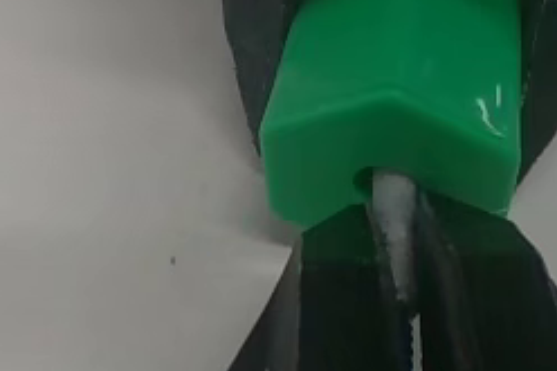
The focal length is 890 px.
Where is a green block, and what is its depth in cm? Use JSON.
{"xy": [396, 79], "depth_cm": 9.3}
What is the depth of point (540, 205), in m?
0.118
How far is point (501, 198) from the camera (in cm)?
9.8
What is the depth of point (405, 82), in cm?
9.3
